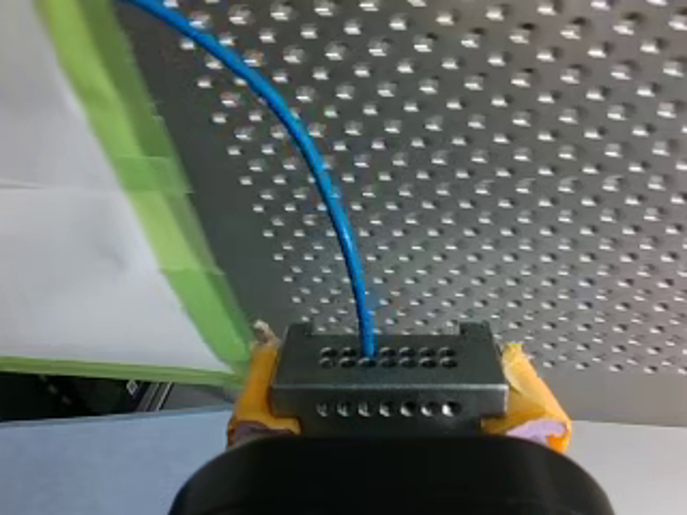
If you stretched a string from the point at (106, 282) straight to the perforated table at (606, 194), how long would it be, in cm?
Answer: 34.2 cm
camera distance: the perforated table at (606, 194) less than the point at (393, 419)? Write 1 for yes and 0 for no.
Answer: 0
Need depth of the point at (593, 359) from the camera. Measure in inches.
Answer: 15.8 in
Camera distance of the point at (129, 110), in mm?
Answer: 347 mm
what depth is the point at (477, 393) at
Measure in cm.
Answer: 11.0 cm
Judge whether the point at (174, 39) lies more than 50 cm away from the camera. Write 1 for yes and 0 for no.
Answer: 0
